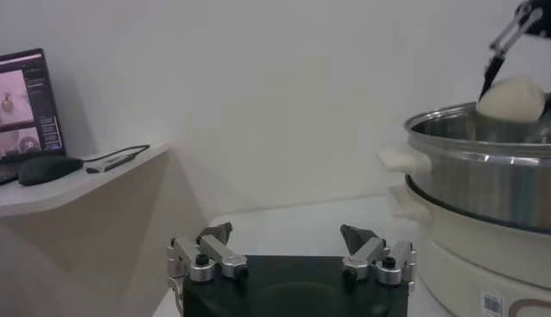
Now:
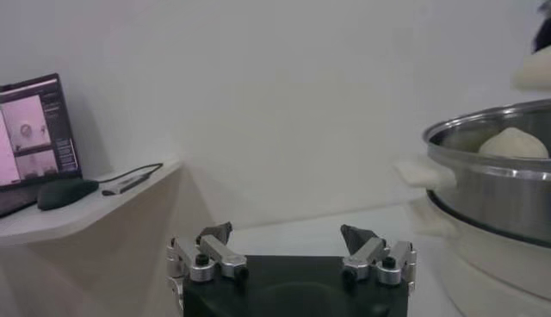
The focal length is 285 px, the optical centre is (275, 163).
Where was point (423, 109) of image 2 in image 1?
[409, 103]
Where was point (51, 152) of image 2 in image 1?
[34, 129]
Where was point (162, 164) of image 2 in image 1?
[148, 146]
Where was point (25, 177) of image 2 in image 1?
[6, 154]
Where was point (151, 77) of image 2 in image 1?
[141, 57]
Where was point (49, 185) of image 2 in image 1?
[31, 161]
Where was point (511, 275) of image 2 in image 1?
[478, 255]
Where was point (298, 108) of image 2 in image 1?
[287, 95]
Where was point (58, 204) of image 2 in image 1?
[40, 179]
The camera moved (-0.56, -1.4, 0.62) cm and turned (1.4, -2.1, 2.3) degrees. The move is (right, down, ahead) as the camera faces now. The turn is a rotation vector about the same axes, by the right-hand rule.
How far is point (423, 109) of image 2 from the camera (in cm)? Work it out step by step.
Match in image 1: (409, 103)
Lens distortion: small
With the camera's turn undone = (409, 103) rotated by (-1.4, 2.1, -2.3) degrees = (419, 104)
Parallax in y = 104 − 109 = -5 px, too small to triangulate
Estimated depth ≈ 60.6 cm
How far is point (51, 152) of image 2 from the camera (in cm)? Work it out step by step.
Match in image 1: (34, 129)
Lens distortion: small
With the camera's turn undone = (34, 129) rotated by (-1.4, 2.1, -2.3) degrees = (51, 146)
Parallax in y = 146 − 152 = -6 px, too small to triangulate
Estimated depth ≈ 69.6 cm
